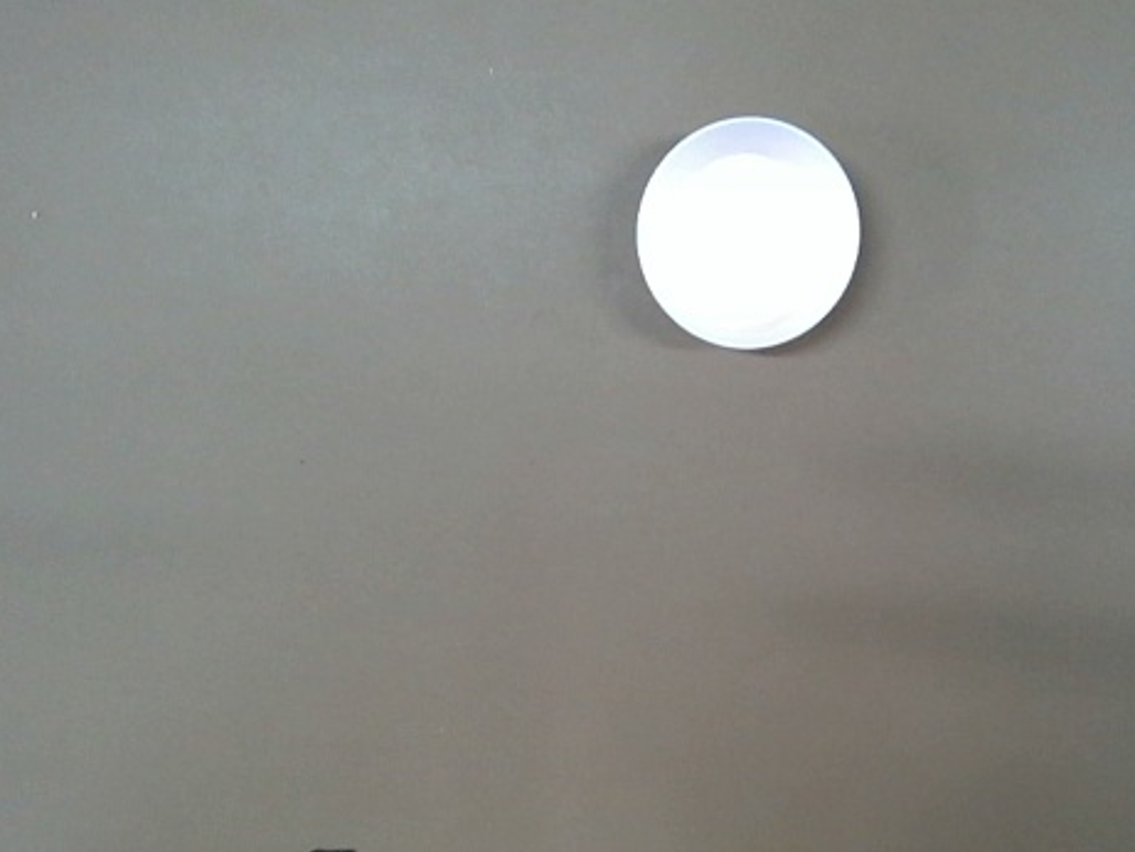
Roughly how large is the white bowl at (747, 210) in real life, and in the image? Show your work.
Actual size ≈ 12.5 cm
Edges: (748, 116), (748, 348)
Apparent size = 348 - 116 = 232 px
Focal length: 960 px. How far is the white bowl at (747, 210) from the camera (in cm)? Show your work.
Depth = focal length * actual size / apparent size = 960 * 12.5 / 232 = 51.7 cm
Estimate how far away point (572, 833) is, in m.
0.658
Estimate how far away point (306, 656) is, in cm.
63.0
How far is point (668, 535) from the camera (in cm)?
60.3
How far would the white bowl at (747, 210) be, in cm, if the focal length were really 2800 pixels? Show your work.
Depth = focal length * actual size / apparent size = 2800 * 12.5 / 232 = 150.9 cm
